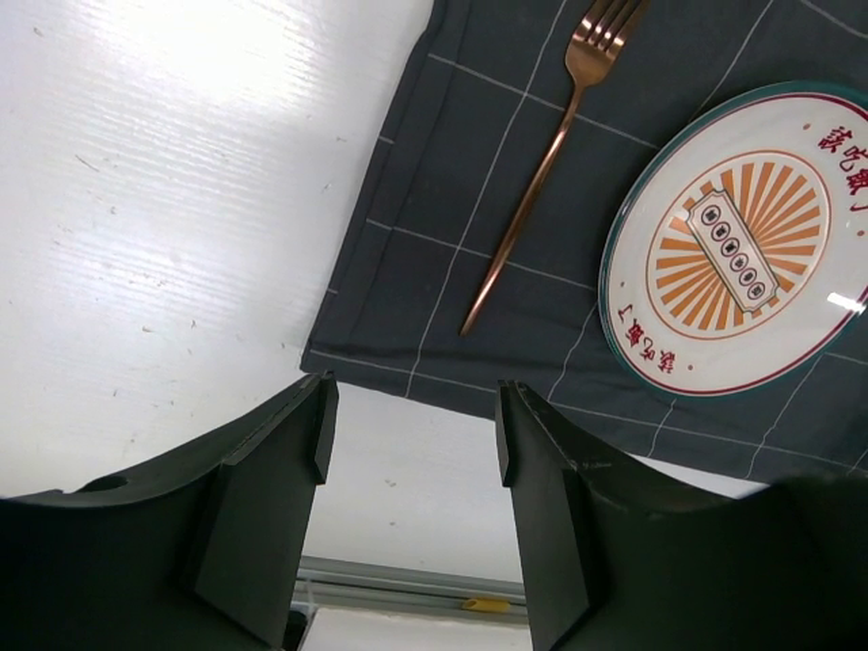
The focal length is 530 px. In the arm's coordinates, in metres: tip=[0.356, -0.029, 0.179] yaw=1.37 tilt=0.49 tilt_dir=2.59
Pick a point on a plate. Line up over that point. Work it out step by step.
Plate: pixel (734, 274)
Going straight down, the gripper lands at: (371, 240)
Error right in the image ~ 0.233 m
Error up in the image ~ -0.030 m
Image right, in the arm's axes = (cos(yaw), sin(yaw)) = (cos(1.37), sin(1.37)) = (0.199, 0.980)
Image up, in the arm's axes = (-sin(yaw), cos(yaw)) = (-0.980, 0.199)
Move = error right * image right + error up * image up = 0.233 * (0.199, 0.980) + (-0.030) * (-0.980, 0.199) = (0.076, 0.222) m
Goal = tip + move = (0.356, -0.029) + (0.076, 0.222) = (0.432, 0.193) m
Length of the move = sqrt(0.076**2 + 0.222**2) = 0.235 m
Already lined up (within 0.02 m)? 0.235 >= 0.02, so no
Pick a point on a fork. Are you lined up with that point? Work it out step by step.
Fork: pixel (610, 21)
Going straight down, the gripper lands at: (371, 240)
Error right in the image ~ 0.122 m
Error up in the image ~ 0.109 m
Image right, in the arm's axes = (cos(yaw), sin(yaw)) = (cos(1.37), sin(1.37)) = (0.199, 0.980)
Image up, in the arm's axes = (-sin(yaw), cos(yaw)) = (-0.980, 0.199)
Move = error right * image right + error up * image up = 0.122 * (0.199, 0.980) + 0.109 * (-0.980, 0.199) = (-0.083, 0.141) m
Goal = tip + move = (0.356, -0.029) + (-0.083, 0.141) = (0.273, 0.112) m
Length of the move = sqrt((-0.083)**2 + 0.141**2) = 0.164 m
Lined up (within 0.02 m)? 0.164 >= 0.02, so no
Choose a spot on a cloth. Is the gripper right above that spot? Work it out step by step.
Cloth: pixel (483, 91)
Going straight down, the gripper lands at: (371, 240)
Error right in the image ~ 0.059 m
Error up in the image ~ 0.076 m
Image right, in the arm's axes = (cos(yaw), sin(yaw)) = (cos(1.37), sin(1.37)) = (0.199, 0.980)
Image up, in the arm's axes = (-sin(yaw), cos(yaw)) = (-0.980, 0.199)
Move = error right * image right + error up * image up = 0.059 * (0.199, 0.980) + 0.076 * (-0.980, 0.199) = (-0.063, 0.073) m
Goal = tip + move = (0.356, -0.029) + (-0.063, 0.073) = (0.293, 0.044) m
Length of the move = sqrt((-0.063)**2 + 0.073**2) = 0.096 m
Lined up (within 0.02 m)? 0.096 >= 0.02, so no
